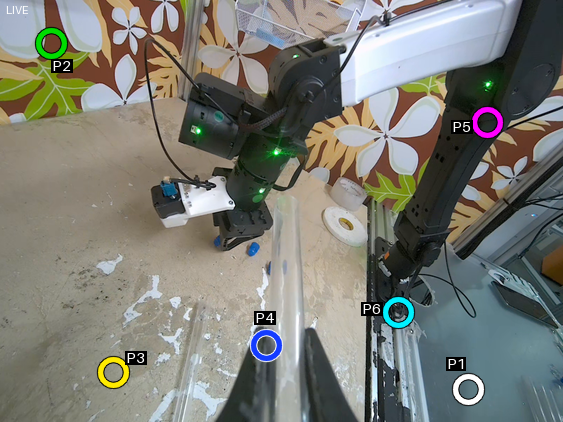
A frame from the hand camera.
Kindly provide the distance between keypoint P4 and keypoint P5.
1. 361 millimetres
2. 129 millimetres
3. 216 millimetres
1
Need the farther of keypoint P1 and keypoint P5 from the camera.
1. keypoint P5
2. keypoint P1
2
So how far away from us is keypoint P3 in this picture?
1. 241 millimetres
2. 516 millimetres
1
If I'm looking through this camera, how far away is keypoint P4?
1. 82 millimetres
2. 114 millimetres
1
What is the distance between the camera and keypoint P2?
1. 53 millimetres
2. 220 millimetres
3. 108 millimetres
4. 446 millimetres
4
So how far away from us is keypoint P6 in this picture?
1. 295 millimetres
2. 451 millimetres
2
